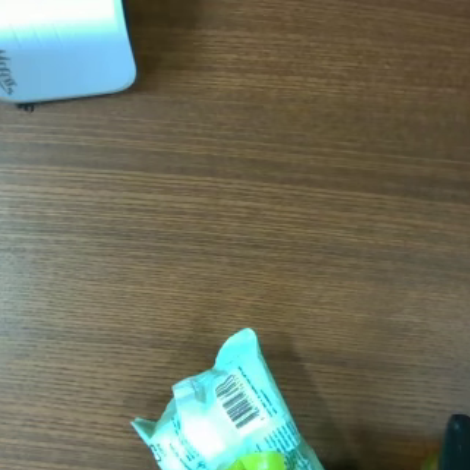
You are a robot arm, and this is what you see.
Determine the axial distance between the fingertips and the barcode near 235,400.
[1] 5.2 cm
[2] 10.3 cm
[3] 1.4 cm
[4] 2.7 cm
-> [2] 10.3 cm
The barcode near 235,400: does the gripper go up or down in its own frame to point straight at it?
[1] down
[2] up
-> [1] down
